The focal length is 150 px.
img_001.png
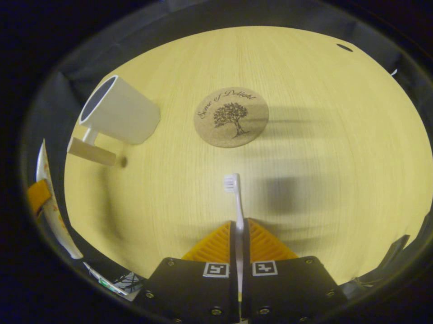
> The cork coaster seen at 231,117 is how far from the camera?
The distance between the camera and the cork coaster seen at 231,117 comes out to 6.6 inches.
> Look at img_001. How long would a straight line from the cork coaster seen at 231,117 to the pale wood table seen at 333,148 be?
A straight line from the cork coaster seen at 231,117 to the pale wood table seen at 333,148 would be 5.2 inches long.
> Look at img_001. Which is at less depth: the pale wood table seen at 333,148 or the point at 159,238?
Between the pale wood table seen at 333,148 and the point at 159,238, the lens is nearest to the pale wood table seen at 333,148.
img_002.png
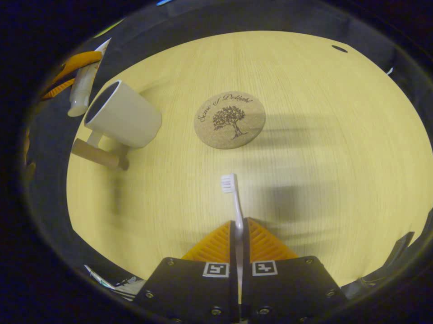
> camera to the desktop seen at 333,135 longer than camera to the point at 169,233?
No
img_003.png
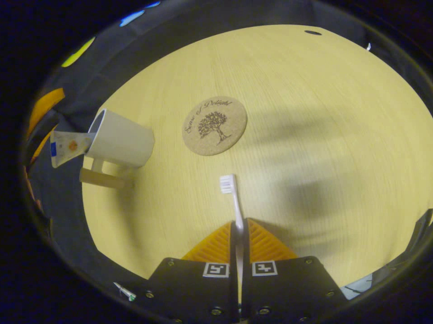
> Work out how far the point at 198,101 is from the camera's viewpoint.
The z-distance from the camera to the point at 198,101 is 8.5 inches.
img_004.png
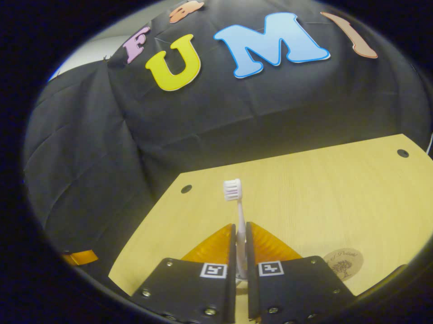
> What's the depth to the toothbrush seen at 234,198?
The camera sees the toothbrush seen at 234,198 at a depth of 5.9 inches.
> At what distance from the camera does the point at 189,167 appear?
Along the camera's viewing axis, the point at 189,167 is 33.9 inches out.
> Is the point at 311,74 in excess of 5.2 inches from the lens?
Yes
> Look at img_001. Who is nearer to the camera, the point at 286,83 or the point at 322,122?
Between the point at 286,83 and the point at 322,122, the lens is nearest to the point at 322,122.
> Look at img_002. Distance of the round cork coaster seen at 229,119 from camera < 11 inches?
Yes
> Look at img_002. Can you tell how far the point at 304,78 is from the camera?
The point at 304,78 lies at roughly 6.6 inches from the camera.
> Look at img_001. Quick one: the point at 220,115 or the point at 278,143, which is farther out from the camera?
Checking the point at 278,143 against the point at 220,115, the farther from the camera turns out to be the point at 220,115.
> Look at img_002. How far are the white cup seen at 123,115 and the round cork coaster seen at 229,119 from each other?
The actual distance between the white cup seen at 123,115 and the round cork coaster seen at 229,119 is close to 5.4 inches.
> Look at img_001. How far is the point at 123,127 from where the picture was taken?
By my estimate, the point at 123,127 is 6.1 inches from the camera.
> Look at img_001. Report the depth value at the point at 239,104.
The range from the camera to the point at 239,104 is 6.7 inches.
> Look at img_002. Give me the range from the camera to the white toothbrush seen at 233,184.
Measured from the camera, the white toothbrush seen at 233,184 is 5.9 inches away.
